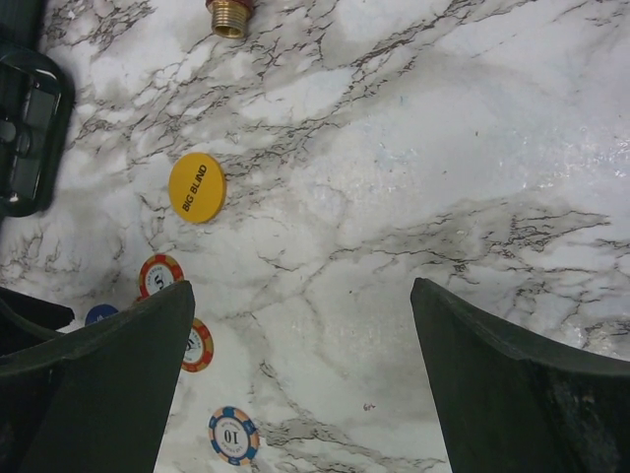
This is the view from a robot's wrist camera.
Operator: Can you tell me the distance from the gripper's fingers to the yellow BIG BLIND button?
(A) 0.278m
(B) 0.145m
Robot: (B) 0.145m
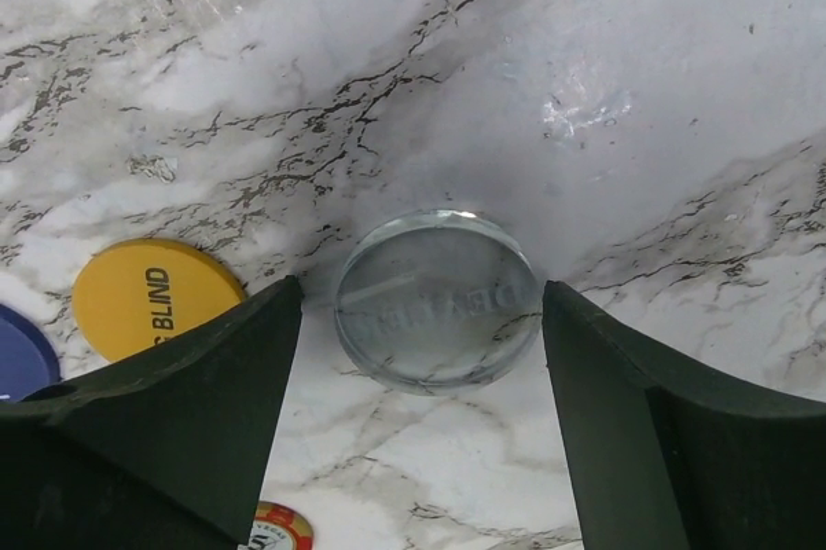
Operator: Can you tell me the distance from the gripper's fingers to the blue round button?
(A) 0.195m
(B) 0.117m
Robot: (B) 0.117m
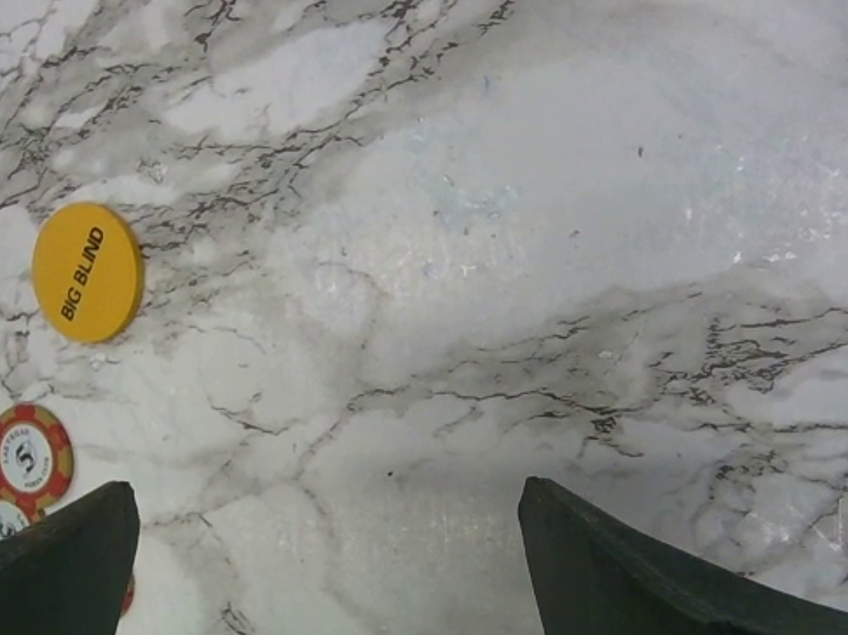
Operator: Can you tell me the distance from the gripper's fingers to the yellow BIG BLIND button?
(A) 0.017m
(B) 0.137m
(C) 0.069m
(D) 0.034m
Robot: (B) 0.137m
